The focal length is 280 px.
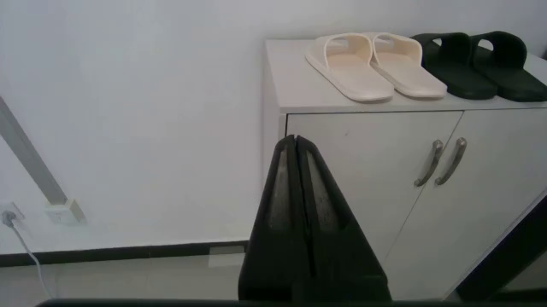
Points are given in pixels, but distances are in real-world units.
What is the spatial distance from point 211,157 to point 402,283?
0.574 meters

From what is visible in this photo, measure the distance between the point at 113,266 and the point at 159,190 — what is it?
14.46 inches

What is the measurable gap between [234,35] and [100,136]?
0.379 metres

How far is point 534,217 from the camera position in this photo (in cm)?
62.1

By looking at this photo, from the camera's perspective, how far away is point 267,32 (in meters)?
0.535

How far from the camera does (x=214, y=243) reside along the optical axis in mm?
912

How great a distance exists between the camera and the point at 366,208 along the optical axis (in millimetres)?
467

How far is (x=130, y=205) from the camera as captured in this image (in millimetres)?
768

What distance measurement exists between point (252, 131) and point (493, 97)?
0.453 m

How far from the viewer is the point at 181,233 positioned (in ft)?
2.852

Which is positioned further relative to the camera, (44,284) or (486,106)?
(44,284)

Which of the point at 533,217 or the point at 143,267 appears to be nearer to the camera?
the point at 533,217

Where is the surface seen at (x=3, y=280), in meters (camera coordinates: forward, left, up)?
(0.839, 0.821, -0.381)

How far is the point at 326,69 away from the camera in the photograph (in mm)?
375

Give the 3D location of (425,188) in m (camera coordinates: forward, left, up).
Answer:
(0.453, -0.250, -0.053)

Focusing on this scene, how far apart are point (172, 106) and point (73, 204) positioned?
412mm

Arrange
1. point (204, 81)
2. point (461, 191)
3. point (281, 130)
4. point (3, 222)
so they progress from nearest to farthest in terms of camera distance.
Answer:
point (281, 130) → point (461, 191) → point (204, 81) → point (3, 222)

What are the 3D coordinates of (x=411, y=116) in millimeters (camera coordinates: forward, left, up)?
(351, -176, 51)

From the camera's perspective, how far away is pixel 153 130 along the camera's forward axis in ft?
2.072

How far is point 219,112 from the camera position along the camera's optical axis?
0.623 metres

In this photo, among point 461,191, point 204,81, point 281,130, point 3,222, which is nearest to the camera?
point 281,130

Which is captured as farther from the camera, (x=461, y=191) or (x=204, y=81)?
(x=204, y=81)

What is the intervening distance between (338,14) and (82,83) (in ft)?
1.716
